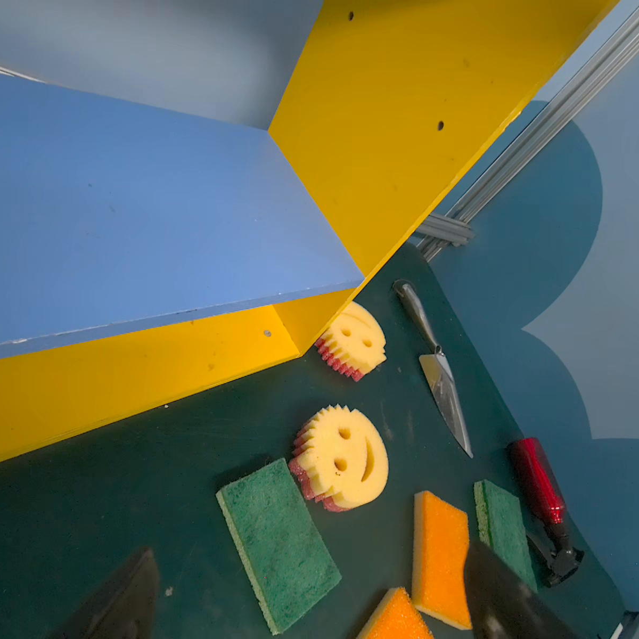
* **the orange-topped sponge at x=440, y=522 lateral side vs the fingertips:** Right.
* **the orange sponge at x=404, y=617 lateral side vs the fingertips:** Right.
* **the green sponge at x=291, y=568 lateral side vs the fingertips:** Left.
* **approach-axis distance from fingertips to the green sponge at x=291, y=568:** 0.136 m.
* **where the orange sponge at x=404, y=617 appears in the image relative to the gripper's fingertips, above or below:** Below.
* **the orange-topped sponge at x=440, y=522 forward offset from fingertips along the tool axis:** 0.229 m.
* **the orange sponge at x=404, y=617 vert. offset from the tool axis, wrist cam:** 0.269 m down.
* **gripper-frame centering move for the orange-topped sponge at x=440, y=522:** 0.156 m right, 0.261 m down.
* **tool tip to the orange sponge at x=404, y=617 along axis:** 0.137 m.
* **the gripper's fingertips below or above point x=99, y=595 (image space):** Above.
